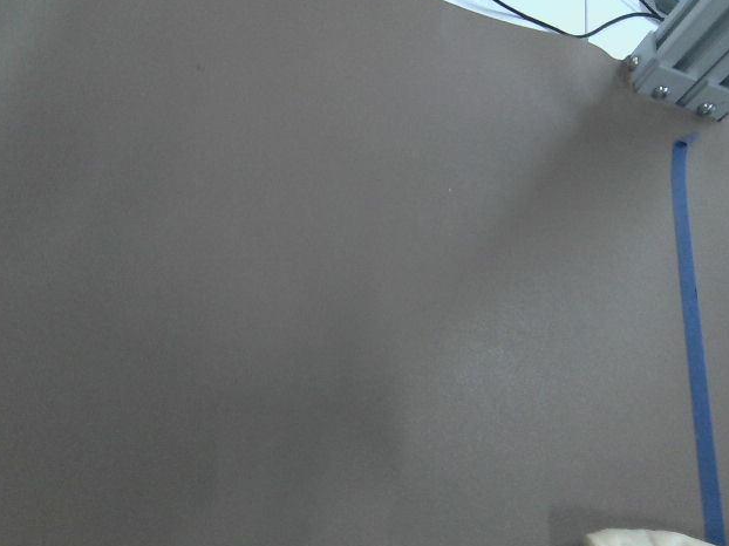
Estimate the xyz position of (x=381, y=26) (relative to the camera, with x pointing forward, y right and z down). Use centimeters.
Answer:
(32.3, 1.0, -14.6)

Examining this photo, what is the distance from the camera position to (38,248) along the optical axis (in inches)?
8.65

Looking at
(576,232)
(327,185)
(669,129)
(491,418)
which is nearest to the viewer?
(491,418)

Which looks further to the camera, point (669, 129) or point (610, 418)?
point (669, 129)

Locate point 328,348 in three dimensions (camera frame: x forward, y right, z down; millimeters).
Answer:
(229, -15, 32)

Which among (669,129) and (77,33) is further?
(669,129)

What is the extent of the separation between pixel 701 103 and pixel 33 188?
37.5 cm

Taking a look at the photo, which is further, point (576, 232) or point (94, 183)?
point (576, 232)

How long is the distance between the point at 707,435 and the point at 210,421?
22.2cm

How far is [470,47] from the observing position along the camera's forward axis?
33.2cm

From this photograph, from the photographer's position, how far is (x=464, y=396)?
233 mm

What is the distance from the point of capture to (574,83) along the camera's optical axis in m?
0.338

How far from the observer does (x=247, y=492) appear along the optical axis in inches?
7.78

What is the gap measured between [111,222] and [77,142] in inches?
1.76

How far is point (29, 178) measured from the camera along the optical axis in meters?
0.232

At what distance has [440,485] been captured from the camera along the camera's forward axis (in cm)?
21.4

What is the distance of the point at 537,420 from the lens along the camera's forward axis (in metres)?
0.236

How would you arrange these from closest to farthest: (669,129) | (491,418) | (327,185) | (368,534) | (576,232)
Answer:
(368,534) < (491,418) < (327,185) < (576,232) < (669,129)

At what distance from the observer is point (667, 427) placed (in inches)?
9.76

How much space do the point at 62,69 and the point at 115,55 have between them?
2.5cm

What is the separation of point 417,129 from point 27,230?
19.0 cm

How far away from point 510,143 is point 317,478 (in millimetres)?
205

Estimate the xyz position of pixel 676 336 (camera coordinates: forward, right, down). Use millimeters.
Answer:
(271, 156, 32)
